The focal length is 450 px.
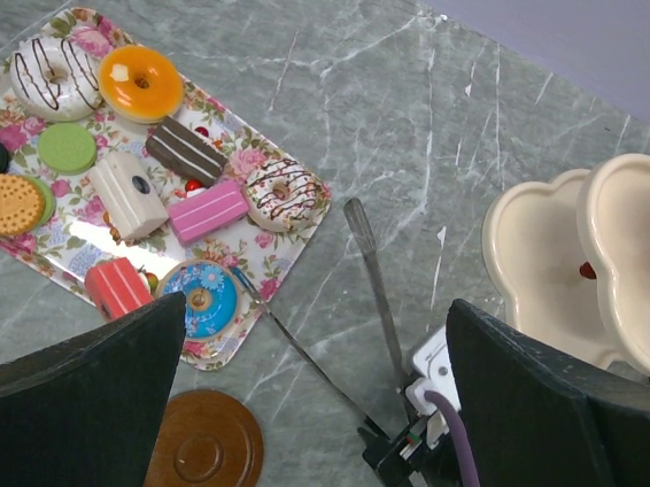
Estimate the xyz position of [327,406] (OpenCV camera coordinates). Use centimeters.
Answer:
(0.3, 15.6, 42.7)

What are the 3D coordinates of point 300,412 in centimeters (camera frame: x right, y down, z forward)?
(-2.3, 15.8, 41.7)

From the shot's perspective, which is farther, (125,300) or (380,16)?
(380,16)

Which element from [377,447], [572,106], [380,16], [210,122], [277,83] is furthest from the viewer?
[572,106]

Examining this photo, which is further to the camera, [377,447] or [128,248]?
[128,248]

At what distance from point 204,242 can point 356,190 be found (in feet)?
0.551

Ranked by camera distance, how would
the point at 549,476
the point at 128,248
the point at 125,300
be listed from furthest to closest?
the point at 128,248
the point at 125,300
the point at 549,476

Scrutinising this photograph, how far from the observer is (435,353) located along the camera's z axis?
0.287 metres

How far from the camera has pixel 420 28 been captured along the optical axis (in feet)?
1.816

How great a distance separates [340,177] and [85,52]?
25.7 centimetres

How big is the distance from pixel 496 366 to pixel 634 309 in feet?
1.292

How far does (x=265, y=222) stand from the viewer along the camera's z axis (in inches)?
16.29

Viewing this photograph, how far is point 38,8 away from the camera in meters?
0.409

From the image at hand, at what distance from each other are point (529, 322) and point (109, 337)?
1.660 feet

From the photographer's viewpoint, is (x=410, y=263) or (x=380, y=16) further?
(x=380, y=16)

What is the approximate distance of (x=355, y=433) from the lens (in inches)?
16.96

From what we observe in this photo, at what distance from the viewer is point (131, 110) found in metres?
0.387

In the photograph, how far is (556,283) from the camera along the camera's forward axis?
1.772 ft

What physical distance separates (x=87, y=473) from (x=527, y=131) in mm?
612

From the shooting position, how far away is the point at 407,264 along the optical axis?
48.4 cm

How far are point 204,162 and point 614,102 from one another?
0.600 metres

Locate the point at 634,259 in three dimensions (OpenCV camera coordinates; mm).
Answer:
(295, 15, 420)

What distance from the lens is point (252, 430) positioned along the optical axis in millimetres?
391
